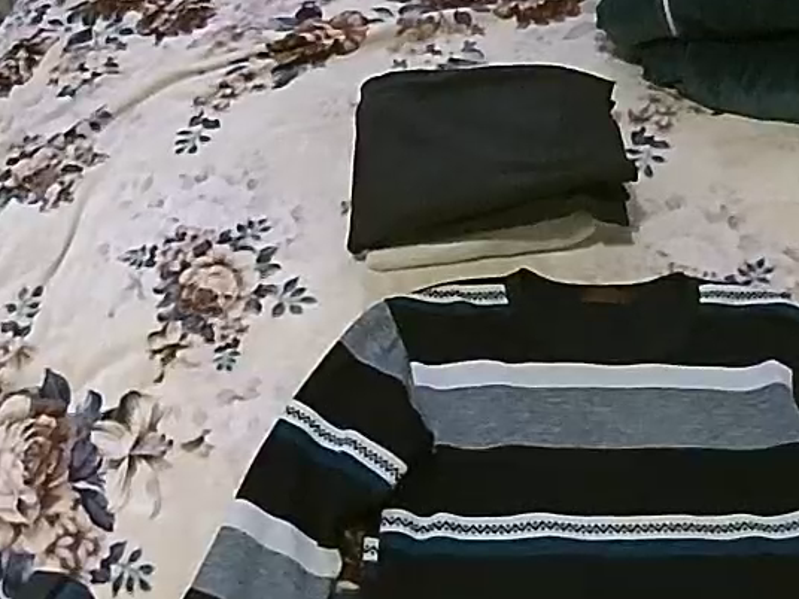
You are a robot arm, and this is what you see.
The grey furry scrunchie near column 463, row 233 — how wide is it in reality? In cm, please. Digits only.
Grey furry scrunchie not visible.
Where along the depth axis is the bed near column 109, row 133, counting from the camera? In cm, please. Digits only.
103.9
